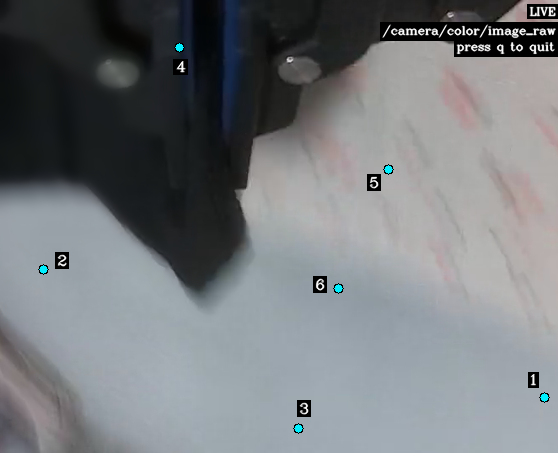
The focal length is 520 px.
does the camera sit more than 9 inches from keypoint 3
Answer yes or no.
yes
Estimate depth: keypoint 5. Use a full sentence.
The estimated depth of keypoint 5 from the camera is 8.0 inches.
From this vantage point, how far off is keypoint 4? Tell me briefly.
The range from the camera to keypoint 4 is 3.3 inches.
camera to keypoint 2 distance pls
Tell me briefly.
The camera depth at keypoint 2 is 18.8 inches.
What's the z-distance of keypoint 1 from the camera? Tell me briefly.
The depth of keypoint 1 is 9.6 inches.
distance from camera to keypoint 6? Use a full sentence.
From the viewpoint of this photo, keypoint 6 is 10.8 inches away.
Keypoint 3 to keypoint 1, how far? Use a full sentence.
A straight line from keypoint 3 to keypoint 1 would be 9.7 inches long.
